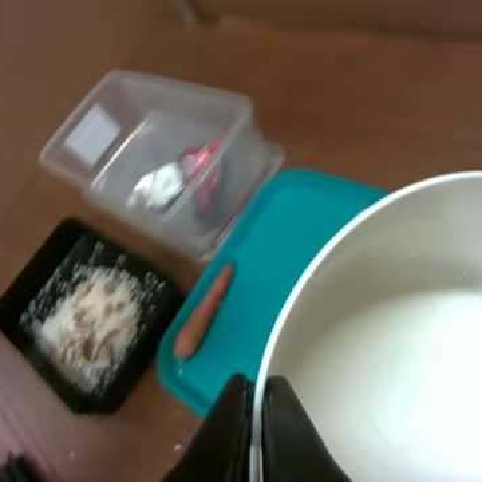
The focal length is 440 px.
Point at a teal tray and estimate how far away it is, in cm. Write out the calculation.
Pixel: (308, 201)
Edge pixels: (178, 396), (332, 177)
Span in the image = sqrt((332 - 178)^2 + (396 - 177)^2) = 268 px
True span: about 30.3 cm
Distance = focal length * true span / span in the image = 440 * 30.3 / 268 = 49.7 cm
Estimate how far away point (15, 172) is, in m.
0.801
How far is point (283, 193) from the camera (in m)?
0.556
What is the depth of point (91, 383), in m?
0.531
